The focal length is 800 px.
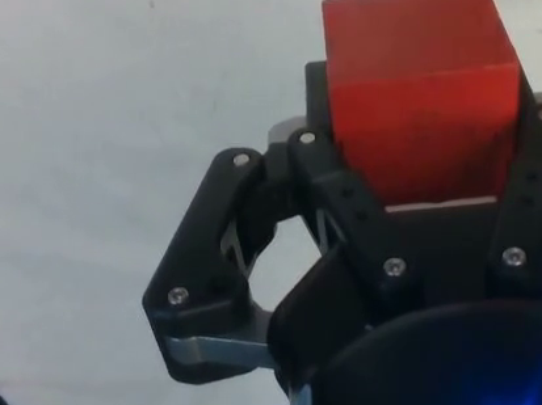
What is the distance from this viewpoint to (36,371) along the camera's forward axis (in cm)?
76.5

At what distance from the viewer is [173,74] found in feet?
1.798

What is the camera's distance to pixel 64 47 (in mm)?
534

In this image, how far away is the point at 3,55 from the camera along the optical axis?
539 millimetres

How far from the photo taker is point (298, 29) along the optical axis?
1.722 feet

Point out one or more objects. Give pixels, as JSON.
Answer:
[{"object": "red cube", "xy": [420, 93]}]

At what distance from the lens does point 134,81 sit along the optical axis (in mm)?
552

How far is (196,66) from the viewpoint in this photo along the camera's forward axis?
0.543m

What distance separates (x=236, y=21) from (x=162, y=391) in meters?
0.412

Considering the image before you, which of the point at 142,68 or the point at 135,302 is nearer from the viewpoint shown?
the point at 142,68

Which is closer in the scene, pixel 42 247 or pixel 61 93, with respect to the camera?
pixel 61 93

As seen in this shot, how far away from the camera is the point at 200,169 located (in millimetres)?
604

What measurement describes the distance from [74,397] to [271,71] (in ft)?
1.378

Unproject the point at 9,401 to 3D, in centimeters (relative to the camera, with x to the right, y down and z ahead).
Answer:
(-25.2, 19.3, 79.7)

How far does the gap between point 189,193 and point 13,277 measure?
0.175 meters

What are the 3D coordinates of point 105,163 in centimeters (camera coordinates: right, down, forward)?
(-12.2, -2.9, 59.9)

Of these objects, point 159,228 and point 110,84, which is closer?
point 110,84

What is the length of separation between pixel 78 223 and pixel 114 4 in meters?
0.197
